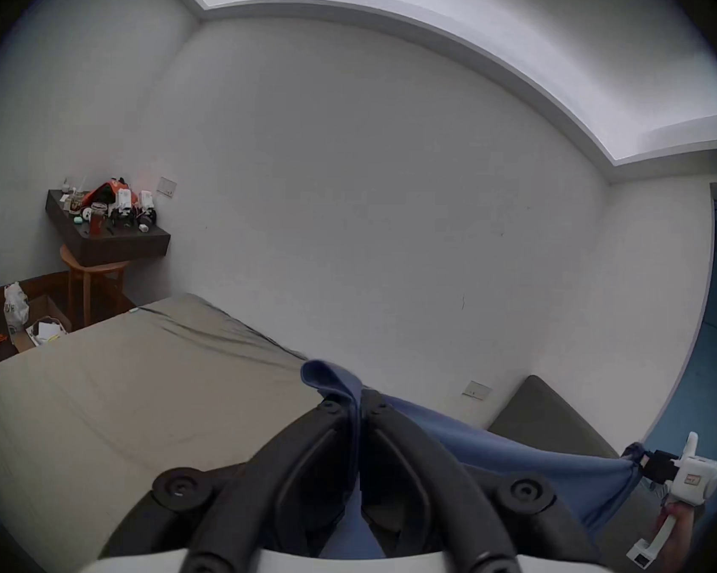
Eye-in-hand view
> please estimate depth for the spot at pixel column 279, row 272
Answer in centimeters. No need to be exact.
I'd say 114 centimeters.
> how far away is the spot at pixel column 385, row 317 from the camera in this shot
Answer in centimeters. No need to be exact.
Roughly 115 centimeters from the viewpoint.
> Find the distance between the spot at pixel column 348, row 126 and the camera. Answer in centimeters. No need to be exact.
I'd say 100 centimeters.
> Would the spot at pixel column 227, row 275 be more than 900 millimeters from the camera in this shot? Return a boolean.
true
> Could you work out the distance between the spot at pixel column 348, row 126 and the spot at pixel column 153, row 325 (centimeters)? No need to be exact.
It comes to 127 centimeters.
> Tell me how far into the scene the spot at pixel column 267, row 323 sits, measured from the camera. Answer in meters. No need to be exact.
Somewhere near 1.19 meters.
